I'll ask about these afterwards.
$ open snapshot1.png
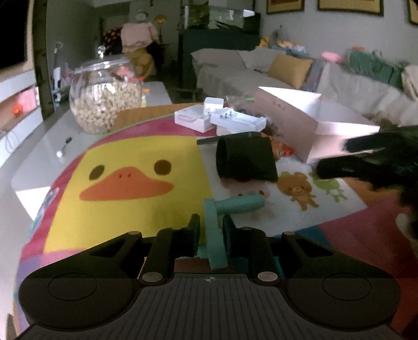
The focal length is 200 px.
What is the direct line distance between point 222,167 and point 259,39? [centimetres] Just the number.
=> 251.7
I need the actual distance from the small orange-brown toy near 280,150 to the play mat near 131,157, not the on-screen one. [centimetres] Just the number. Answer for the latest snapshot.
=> 21.7
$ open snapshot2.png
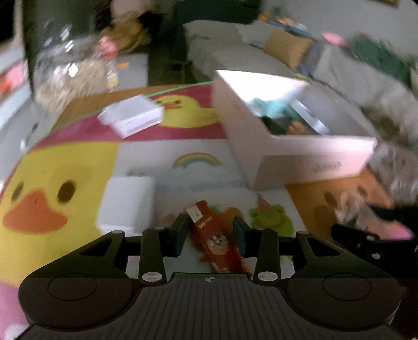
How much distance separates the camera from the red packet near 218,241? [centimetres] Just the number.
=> 13.6
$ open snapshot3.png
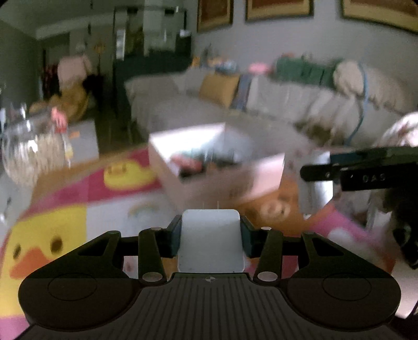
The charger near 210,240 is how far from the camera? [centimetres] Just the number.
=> 12.1
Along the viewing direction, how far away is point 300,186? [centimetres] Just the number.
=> 20.4
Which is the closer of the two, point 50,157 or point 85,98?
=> point 50,157
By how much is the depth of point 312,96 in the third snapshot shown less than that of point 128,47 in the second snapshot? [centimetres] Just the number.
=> 58.3
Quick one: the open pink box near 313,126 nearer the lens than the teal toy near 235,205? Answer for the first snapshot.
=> No.
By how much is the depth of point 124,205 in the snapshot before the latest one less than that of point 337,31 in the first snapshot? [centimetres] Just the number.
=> 84.2
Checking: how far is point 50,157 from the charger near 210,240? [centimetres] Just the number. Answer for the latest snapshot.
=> 66.7
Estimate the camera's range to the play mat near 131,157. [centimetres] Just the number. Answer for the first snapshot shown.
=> 25.1
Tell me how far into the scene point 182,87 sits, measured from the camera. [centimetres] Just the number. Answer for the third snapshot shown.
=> 203.8
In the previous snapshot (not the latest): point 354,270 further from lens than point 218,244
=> No.
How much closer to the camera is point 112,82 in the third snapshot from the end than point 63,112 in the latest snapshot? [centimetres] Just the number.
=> 92.2
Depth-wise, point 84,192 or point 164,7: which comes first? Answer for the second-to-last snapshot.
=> point 84,192
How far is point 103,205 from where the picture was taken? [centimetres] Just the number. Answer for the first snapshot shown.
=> 18.1
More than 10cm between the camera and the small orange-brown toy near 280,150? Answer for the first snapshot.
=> Yes.
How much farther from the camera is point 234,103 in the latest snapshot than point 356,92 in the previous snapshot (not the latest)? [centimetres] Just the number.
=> 62.6
